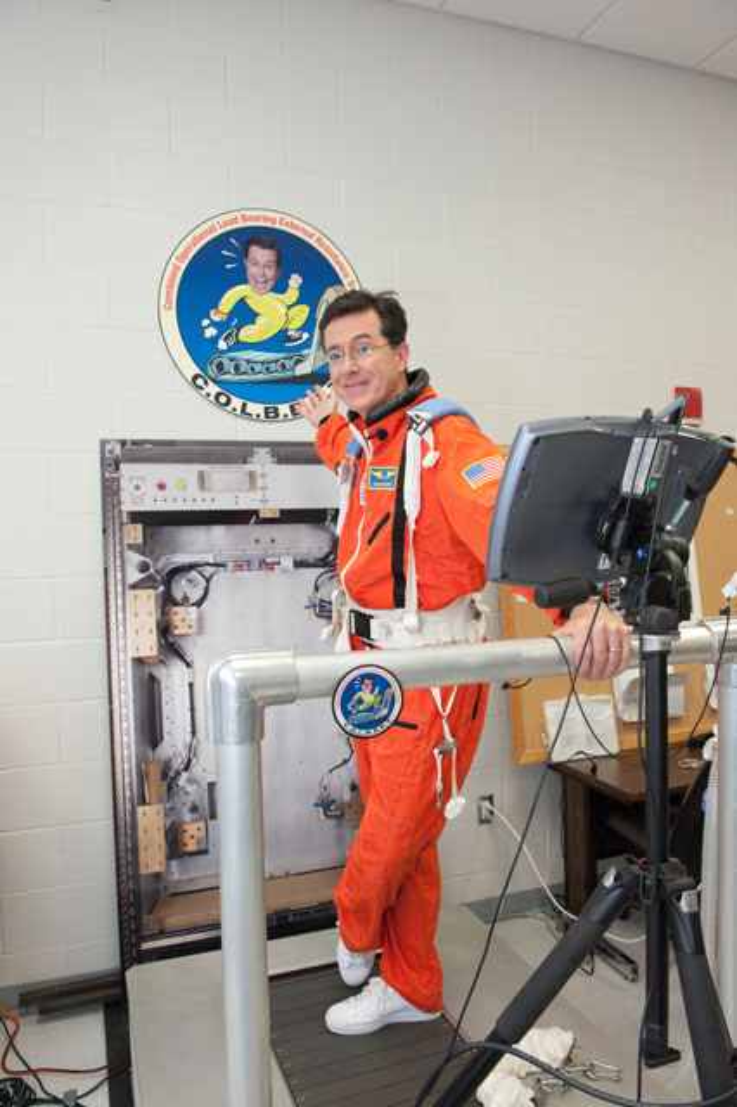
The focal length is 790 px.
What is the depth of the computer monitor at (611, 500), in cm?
113.4
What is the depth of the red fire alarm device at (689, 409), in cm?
335.4
